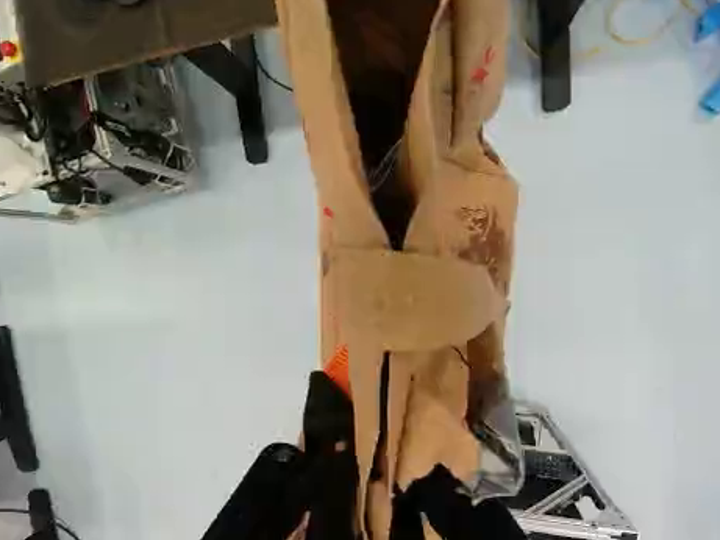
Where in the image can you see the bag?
[414, 297]

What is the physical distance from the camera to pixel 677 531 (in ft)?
3.37

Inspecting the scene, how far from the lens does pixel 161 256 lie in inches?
52.13

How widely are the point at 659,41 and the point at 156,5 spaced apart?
121.2 cm

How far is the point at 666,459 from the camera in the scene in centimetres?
103.3

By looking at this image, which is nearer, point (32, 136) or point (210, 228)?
point (32, 136)

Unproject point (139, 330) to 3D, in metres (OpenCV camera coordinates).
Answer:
(-0.806, 0.222, 1.352)

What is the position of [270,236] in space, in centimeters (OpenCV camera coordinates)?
(-29.5, -10.8, 124.4)

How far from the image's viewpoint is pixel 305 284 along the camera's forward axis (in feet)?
4.03

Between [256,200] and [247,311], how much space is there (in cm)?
37.3

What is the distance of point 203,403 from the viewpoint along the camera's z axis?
4.299 ft

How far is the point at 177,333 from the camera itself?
52.11 inches

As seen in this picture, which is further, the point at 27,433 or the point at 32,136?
the point at 27,433

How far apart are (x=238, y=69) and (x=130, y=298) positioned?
873 millimetres

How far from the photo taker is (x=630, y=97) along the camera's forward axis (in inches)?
40.77

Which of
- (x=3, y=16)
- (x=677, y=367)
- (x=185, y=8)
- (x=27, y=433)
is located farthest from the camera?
(x=27, y=433)

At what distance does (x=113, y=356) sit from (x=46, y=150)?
2.666 ft

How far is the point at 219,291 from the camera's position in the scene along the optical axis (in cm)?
128.7
